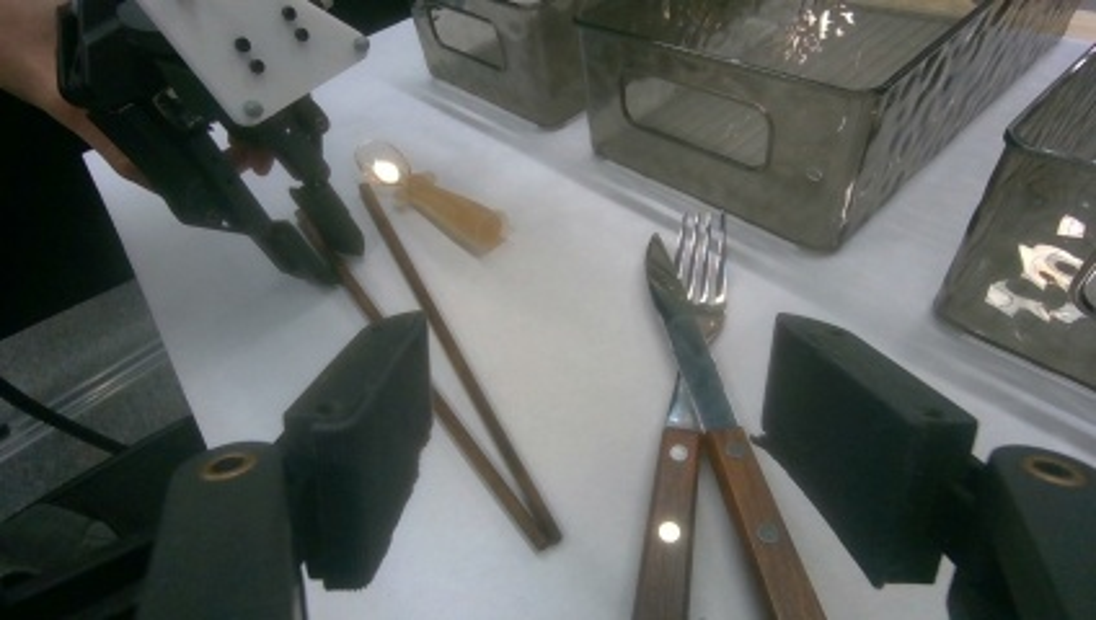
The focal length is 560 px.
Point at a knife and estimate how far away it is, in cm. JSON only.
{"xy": [743, 486], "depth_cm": 17.1}
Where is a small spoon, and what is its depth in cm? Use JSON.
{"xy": [474, 226], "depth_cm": 28.8}
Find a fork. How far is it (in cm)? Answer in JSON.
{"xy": [701, 238], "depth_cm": 26.5}
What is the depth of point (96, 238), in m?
1.171
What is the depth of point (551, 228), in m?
0.290
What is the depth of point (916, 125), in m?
0.235
